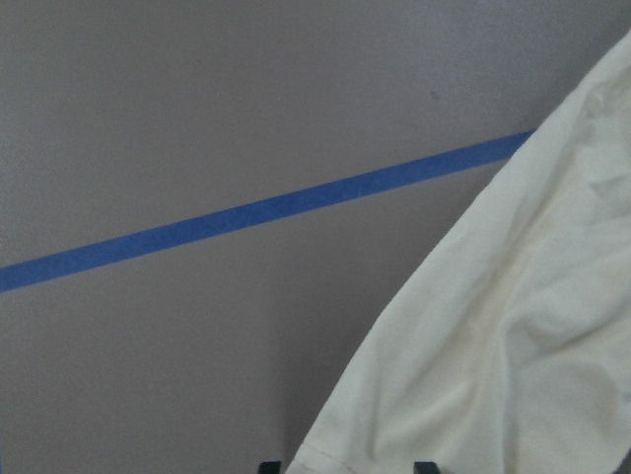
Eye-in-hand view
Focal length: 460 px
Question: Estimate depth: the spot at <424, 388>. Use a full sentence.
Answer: The z-distance from the camera to the spot at <424, 388> is 16.5 centimetres.

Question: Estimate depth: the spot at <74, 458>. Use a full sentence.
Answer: The z-distance from the camera to the spot at <74, 458> is 16.4 centimetres.

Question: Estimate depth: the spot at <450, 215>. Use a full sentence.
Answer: The z-distance from the camera to the spot at <450, 215> is 19.0 centimetres.

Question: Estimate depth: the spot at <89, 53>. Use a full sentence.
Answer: The z-distance from the camera to the spot at <89, 53> is 21.1 centimetres.

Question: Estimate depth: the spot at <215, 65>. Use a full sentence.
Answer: The z-distance from the camera to the spot at <215, 65> is 21.0 centimetres.

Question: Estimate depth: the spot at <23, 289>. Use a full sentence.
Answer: The z-distance from the camera to the spot at <23, 289> is 18.1 centimetres.

